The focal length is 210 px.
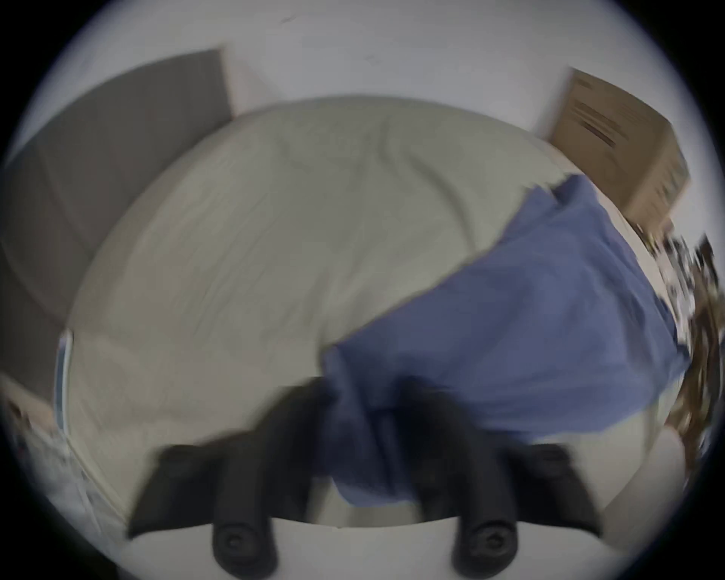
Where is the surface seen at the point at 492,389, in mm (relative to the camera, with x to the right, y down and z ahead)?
(90, 69, 122)

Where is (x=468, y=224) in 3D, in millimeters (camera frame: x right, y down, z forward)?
(100, -63, 181)

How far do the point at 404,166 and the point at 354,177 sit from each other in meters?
0.070

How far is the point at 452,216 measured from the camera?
0.612ft

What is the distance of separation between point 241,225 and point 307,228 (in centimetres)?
7.6

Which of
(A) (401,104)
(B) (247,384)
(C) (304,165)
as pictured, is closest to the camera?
(B) (247,384)

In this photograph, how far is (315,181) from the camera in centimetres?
22.4

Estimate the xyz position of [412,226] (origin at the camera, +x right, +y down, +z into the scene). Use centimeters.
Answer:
(4.3, -5.6, 17.9)

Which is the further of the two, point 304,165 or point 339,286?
point 304,165

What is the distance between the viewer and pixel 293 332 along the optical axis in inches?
5.21

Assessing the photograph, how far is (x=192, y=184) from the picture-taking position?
0.904 feet

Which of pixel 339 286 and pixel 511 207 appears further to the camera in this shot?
pixel 511 207

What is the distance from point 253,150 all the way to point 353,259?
1.131 feet

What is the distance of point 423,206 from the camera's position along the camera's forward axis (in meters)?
0.194

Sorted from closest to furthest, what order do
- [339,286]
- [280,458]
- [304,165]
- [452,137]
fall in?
1. [280,458]
2. [339,286]
3. [304,165]
4. [452,137]

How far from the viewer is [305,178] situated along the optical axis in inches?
9.04

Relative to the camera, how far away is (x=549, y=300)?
0.132 metres

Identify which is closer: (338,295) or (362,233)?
(338,295)

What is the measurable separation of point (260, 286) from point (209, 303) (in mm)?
50

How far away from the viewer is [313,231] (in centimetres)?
18.0

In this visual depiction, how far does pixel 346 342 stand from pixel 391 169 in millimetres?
209

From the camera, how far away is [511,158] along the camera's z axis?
0.952 feet

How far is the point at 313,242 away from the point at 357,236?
0.037 m
